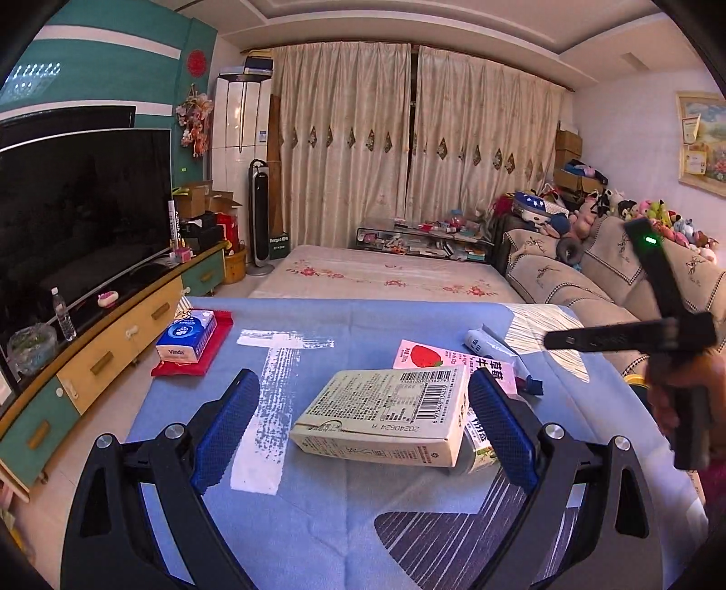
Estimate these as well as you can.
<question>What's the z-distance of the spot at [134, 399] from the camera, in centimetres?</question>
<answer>95.1 centimetres</answer>
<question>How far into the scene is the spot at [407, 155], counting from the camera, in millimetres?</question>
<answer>2504 millimetres</answer>
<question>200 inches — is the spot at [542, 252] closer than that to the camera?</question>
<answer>Yep</answer>
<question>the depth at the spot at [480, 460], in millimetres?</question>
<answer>164 millimetres</answer>
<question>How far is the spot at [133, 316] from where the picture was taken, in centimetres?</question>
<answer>107.3 centimetres</answer>
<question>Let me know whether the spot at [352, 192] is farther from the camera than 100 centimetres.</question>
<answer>Yep</answer>
